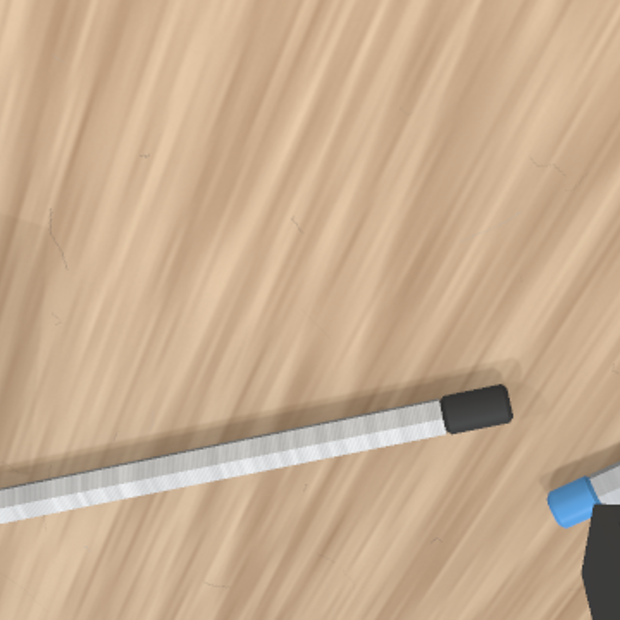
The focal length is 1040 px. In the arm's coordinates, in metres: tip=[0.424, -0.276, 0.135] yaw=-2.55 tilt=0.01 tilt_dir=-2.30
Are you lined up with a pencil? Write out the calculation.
Pencil: at (219, 462)
Where the gripper would land: (277, 173)
Error right in the image ~ -0.014 m
Error up in the image ~ -0.064 m
Image right, in the arm's axes = (cos(yaw), sin(yaw)) = (cos(-2.55), sin(-2.55)) = (-0.830, -0.558)
Image up, in the arm's axes = (-sin(yaw), cos(yaw)) = (0.558, -0.830)
Move = error right * image right + error up * image up = -0.014 * (-0.830, -0.558) + (-0.064) * (0.558, -0.830) = (-0.024, 0.061) m
New position = tip + move = (0.424, -0.276) + (-0.024, 0.061) = (0.400, -0.215) m
Distance to move = sqrt((-0.024)**2 + 0.061**2) = 0.066 m
Lined up (within 0.02 m)? 0.066 >= 0.02, so no
